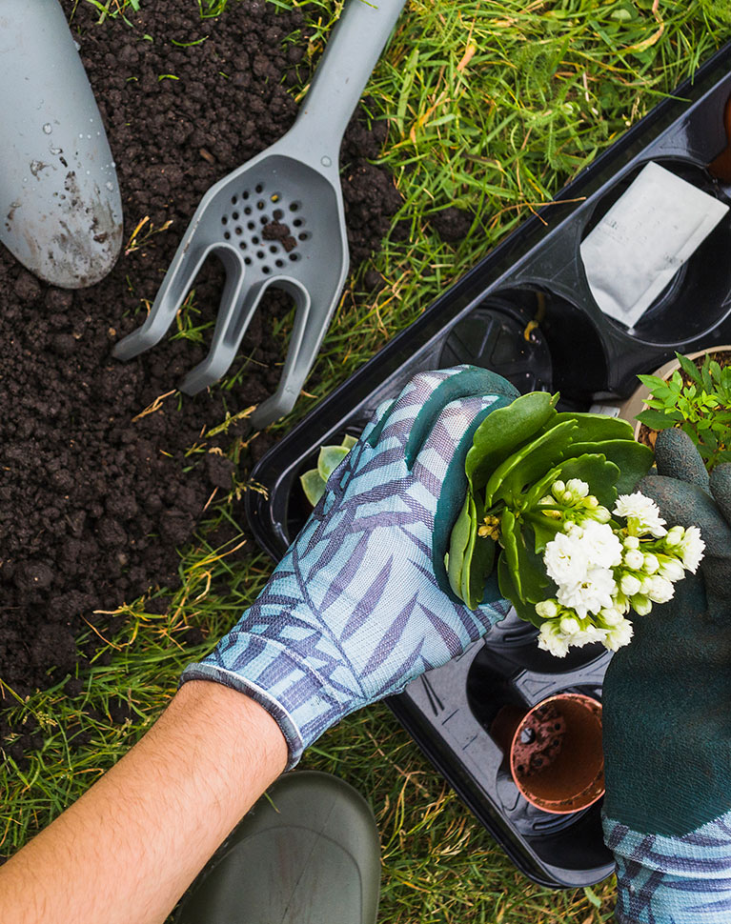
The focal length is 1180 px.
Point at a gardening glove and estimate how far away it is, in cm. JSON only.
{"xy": [368, 569], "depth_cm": 58.6}
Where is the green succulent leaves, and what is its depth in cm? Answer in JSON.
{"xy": [523, 485], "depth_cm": 52.1}
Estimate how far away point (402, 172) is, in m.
0.721
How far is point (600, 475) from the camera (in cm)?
50.7
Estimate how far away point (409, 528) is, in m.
0.589
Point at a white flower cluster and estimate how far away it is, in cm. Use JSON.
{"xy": [608, 566], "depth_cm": 46.1}
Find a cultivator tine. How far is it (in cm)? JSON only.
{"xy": [166, 300], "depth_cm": 64.8}
